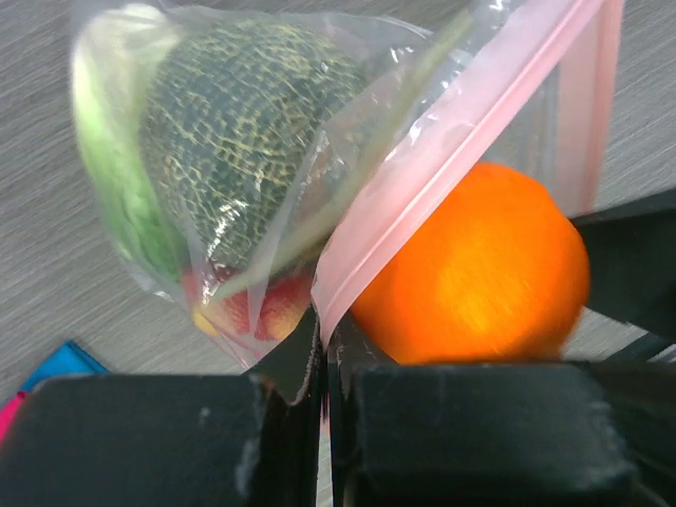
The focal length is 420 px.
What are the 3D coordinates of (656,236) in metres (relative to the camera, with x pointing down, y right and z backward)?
(-0.007, 0.105, -0.136)

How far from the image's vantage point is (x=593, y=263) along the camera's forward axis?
0.152m

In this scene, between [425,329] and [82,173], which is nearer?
[425,329]

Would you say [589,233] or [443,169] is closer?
[443,169]

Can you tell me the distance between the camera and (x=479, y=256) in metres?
0.117

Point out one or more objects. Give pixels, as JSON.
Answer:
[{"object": "clear bag", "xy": [496, 63]}]

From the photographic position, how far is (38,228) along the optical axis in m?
0.301

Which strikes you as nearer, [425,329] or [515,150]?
[425,329]

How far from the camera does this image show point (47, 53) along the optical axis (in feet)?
0.928

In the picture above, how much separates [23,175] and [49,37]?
97mm

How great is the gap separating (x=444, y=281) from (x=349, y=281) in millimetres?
27

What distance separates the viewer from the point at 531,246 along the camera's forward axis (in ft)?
0.389

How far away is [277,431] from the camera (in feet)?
0.144

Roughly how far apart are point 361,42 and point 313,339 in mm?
271

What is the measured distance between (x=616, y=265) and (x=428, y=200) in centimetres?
8.7

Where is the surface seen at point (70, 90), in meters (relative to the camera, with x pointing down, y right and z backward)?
(-0.117, -0.189, -0.289)

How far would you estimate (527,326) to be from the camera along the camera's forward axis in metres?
0.113

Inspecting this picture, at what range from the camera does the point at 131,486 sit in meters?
0.028
